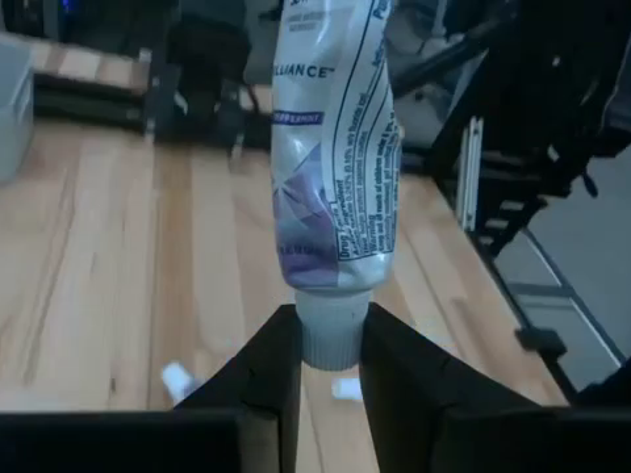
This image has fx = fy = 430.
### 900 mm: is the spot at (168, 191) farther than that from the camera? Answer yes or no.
no

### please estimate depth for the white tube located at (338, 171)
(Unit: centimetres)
Roughly 8.4 cm from the viewpoint.

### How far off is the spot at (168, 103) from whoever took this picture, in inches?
I'd estimate 19.7 in.

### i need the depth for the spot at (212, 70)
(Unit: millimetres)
That's 486 mm.

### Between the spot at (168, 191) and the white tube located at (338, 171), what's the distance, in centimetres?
Around 40.7 cm.

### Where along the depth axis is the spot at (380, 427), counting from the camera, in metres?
About 0.081 m from the camera.

